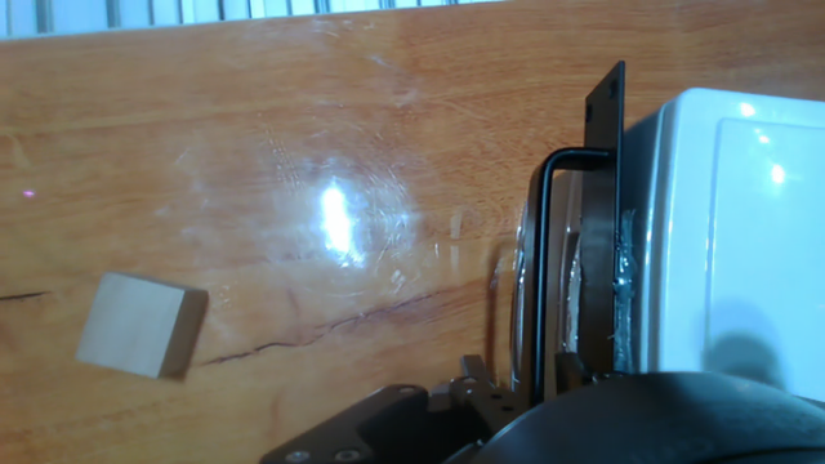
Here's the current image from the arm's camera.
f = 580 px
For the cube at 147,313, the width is six centimetres.
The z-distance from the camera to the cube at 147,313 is thirty-two centimetres.
